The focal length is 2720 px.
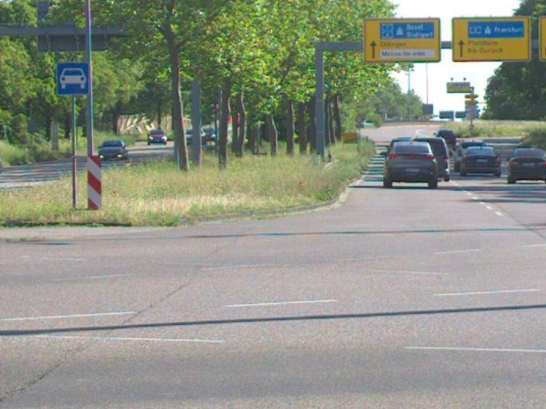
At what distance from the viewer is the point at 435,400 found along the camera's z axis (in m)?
16.4

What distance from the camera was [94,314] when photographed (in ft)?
80.2

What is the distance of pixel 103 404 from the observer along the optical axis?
16.1 meters

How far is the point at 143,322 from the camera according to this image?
2323 cm

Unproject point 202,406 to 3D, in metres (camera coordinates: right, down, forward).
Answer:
(-0.41, 1.17, 15.96)

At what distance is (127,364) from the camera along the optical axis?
18869mm

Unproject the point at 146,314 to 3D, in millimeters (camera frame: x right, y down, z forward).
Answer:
(-1133, 979, 24418)

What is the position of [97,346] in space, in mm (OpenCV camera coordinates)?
(-1318, 1062, 20498)

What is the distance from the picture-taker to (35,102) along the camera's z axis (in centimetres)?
4349

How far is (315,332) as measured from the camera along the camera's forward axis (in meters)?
22.1

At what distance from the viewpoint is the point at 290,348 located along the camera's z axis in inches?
800

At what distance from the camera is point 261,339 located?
2116 centimetres
